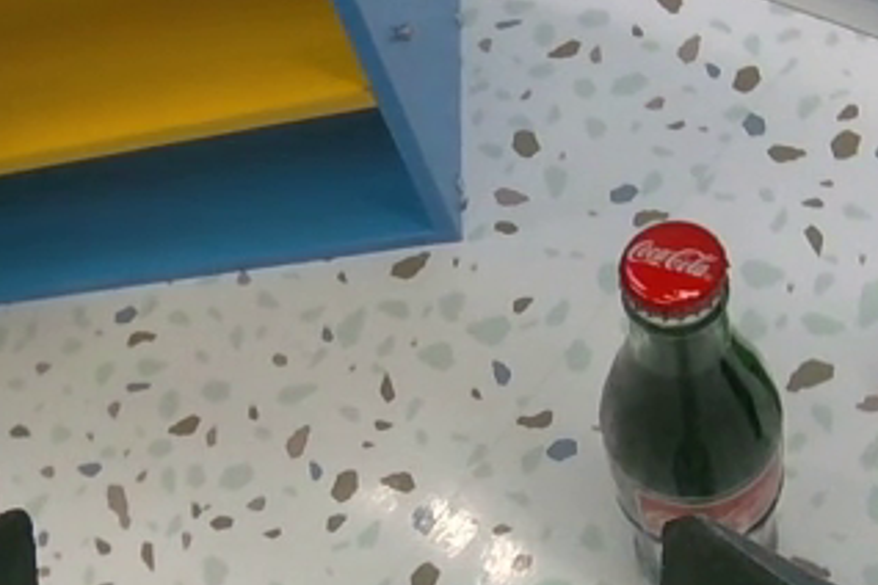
* **the dark red-capped cola bottle at pixel (x=694, y=404) range from camera (cm):** 33
* **the red cap at pixel (x=675, y=263) grip opening (cm):** 3
